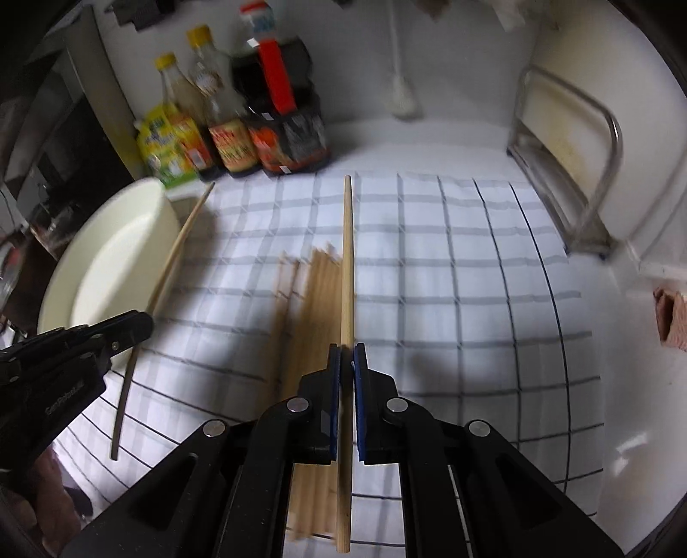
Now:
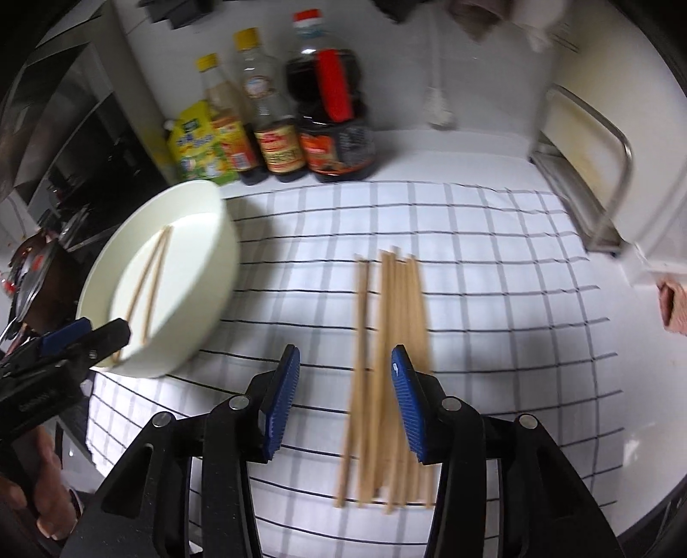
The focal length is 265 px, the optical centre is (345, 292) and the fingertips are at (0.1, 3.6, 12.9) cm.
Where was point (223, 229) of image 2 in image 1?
[155, 228]
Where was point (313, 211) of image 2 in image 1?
[255, 208]
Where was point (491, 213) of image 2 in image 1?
[449, 206]
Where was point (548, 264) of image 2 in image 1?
[518, 267]
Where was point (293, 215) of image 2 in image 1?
[236, 212]
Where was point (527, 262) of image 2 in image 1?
[490, 263]
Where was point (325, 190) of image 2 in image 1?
[268, 186]
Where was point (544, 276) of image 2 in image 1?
[508, 278]
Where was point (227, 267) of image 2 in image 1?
[159, 266]
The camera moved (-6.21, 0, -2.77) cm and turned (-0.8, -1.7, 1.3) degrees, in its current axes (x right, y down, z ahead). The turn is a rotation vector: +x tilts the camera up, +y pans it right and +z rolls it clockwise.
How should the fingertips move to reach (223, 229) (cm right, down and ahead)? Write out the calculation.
Same point in image 1: (155, 228)
Lens distortion: too large to triangulate
Depth by eye ≈ 24.2 cm
Right of the camera ≈ -12.3 cm
Down from the camera ≈ -6.4 cm
From the fingertips = (right, down, depth) - fingertips = (-12.3, -6.4, 24.2) - (0.1, 3.6, 12.9) = (-12.4, -10.0, 11.3) cm
Is that point where the fingertips would close? no
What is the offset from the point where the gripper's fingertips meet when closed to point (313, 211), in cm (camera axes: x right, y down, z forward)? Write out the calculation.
Same point in image 1: (255, 208)
Lens distortion: too large to triangulate
Depth by eye ≈ 32.4 cm
Right of the camera ≈ -4.1 cm
Down from the camera ≈ -10.3 cm
From the fingertips = (right, down, depth) - fingertips = (-4.1, -10.3, 32.4) - (0.1, 3.6, 12.9) = (-4.2, -13.9, 19.5) cm
Is that point where the fingertips would close? no
